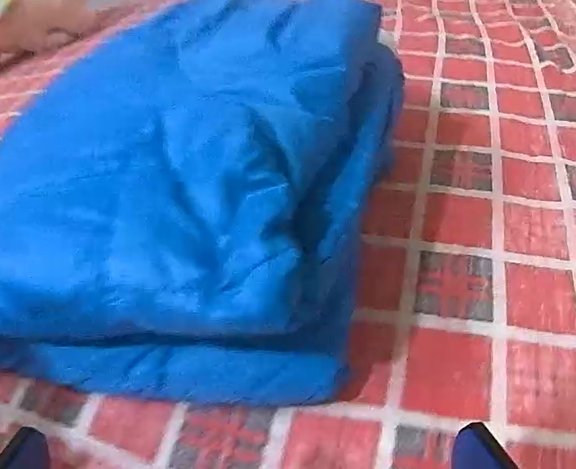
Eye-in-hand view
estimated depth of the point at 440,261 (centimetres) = 26
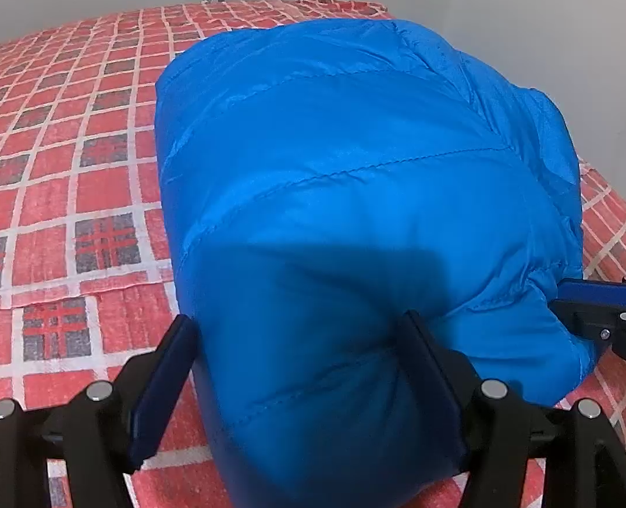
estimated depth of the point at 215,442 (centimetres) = 10
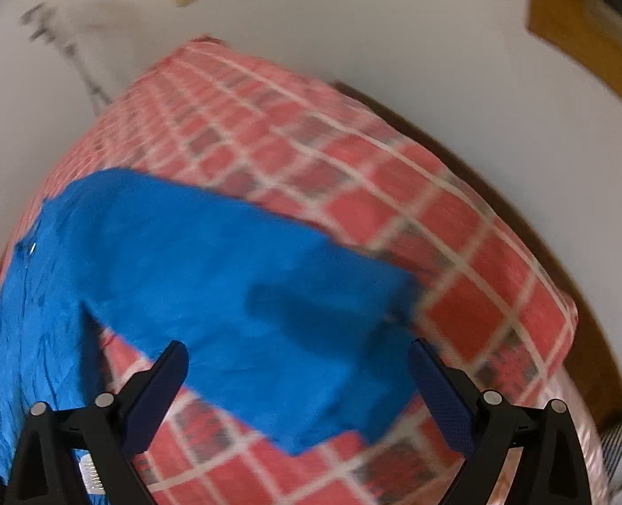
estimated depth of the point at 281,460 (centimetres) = 14
